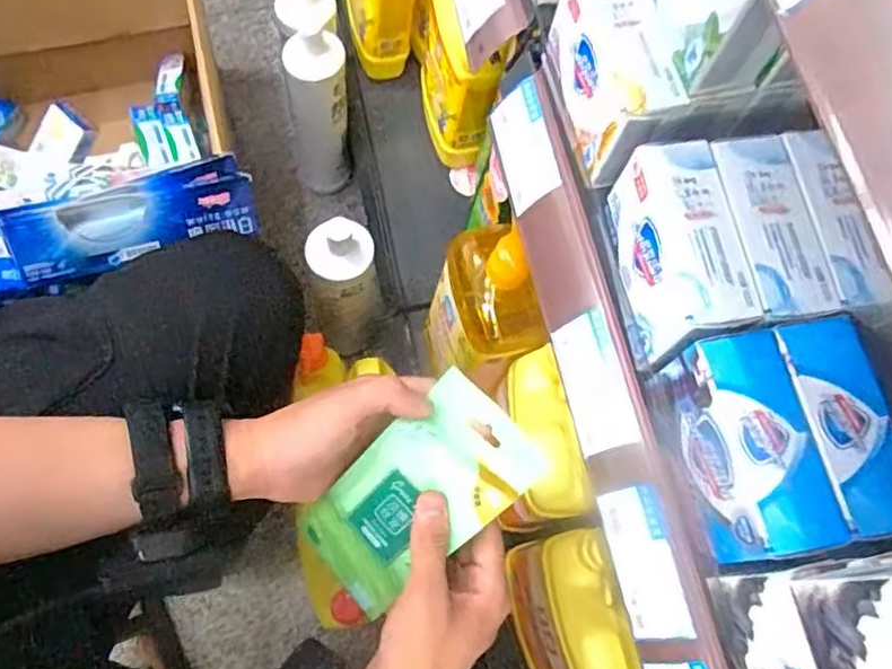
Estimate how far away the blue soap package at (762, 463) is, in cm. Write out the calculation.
Edges: (701, 339), (787, 561)
Real size ≈ 11.1 cm
Size in the image = √((787 - 701)² + (561 - 339)²) = 238 px
Focal length ≈ 660 px
Depth = focal length × real size / size in the image = 660 × 11.1 / 238 = 30.8 cm
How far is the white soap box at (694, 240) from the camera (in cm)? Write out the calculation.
Edges: (639, 146), (698, 334)
Real size ≈ 10.2 cm
Size in the image = √((698 - 639)² + (334 - 146)²) = 197 px
Depth = focal length × real size / size in the image = 660 × 10.2 / 197 = 34.2 cm
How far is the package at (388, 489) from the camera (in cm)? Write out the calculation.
Edges: (330, 616), (525, 432)
Real size ≈ 16.5 cm
Size in the image = √((525 - 330)² + (616 - 432)²) = 268 px
Depth = focal length × real size / size in the image = 660 × 16.5 / 268 = 40.6 cm
